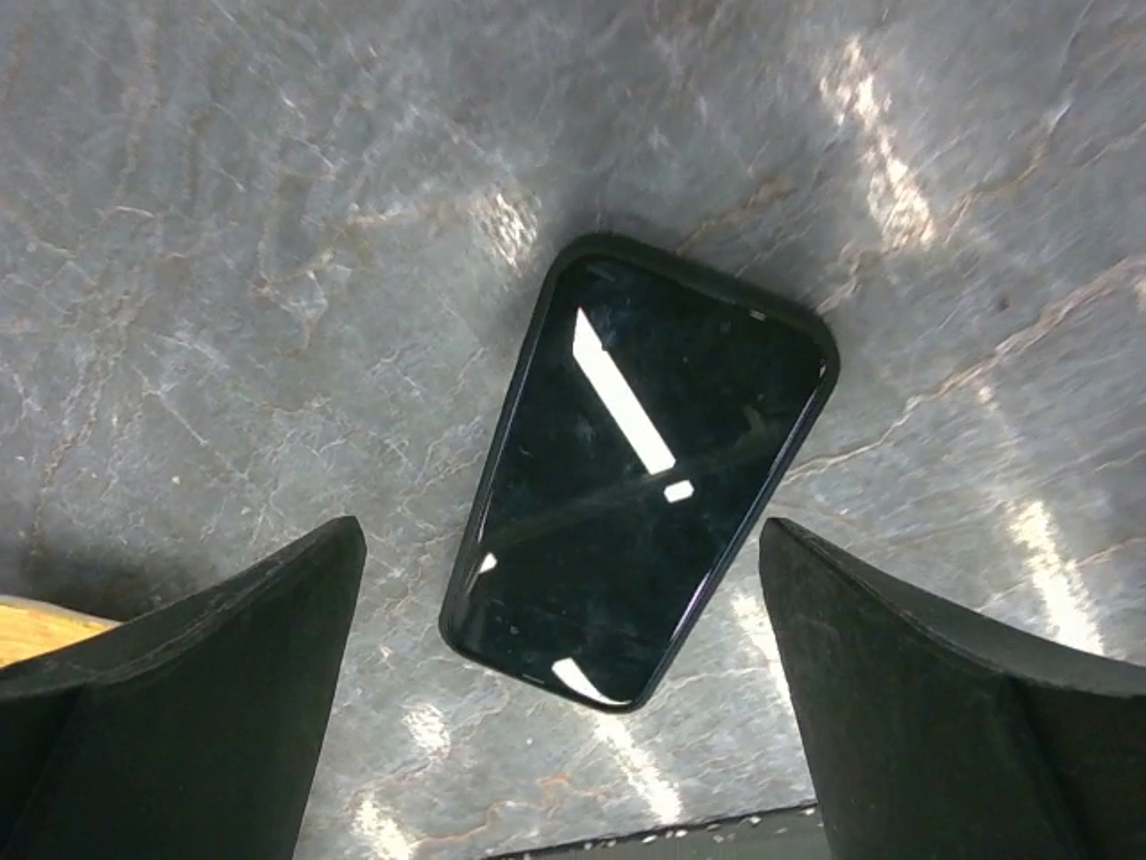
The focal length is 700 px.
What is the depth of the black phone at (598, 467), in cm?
19.2
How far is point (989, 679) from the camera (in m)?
0.068
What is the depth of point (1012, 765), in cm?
6.5
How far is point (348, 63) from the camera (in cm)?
16.4
